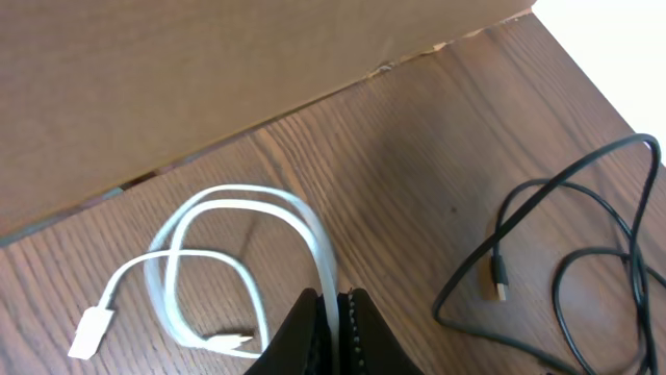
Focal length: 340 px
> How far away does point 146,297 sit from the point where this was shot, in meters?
Approximately 0.216 meters
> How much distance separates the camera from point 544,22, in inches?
Approximately 14.9 inches
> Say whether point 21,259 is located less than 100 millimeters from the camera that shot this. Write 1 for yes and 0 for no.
0
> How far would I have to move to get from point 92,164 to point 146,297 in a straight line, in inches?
Approximately 3.5 inches
